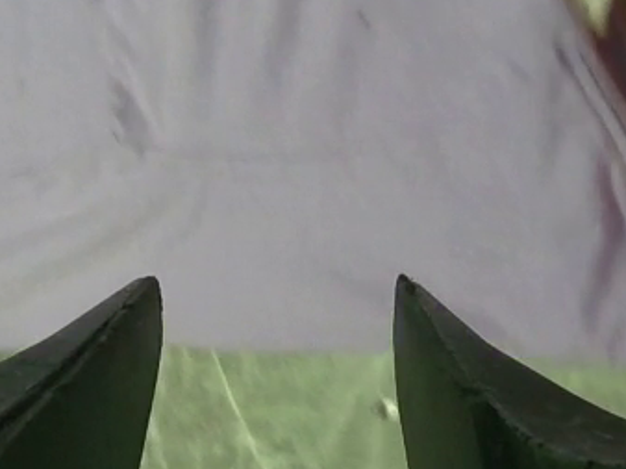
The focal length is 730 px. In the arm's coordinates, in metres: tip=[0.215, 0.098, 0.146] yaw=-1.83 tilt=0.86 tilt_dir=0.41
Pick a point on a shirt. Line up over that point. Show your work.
Shirt: at (213, 80)
Where the gripper would land: (513, 184)
Gap right in the picture: about -0.137 m
Gap up in the picture: about 0.031 m
Picture right, in the arm's axes = (cos(yaw), sin(yaw)) = (cos(-1.83), sin(-1.83)) = (-0.256, -0.967)
Picture up, in the arm's axes = (-sin(yaw), cos(yaw)) = (0.967, -0.256)
Move = gap right * picture right + gap up * picture up = -0.137 * (-0.256, -0.967) + 0.031 * (0.967, -0.256) = (0.065, 0.125) m
Target = tip + move = (0.215, 0.098) + (0.065, 0.125) = (0.280, 0.223) m
Length of the move = sqrt(0.065^2 + 0.125^2) = 0.141 m
Lined up already (within 0.02 m)? 0.141 >= 0.02, so no
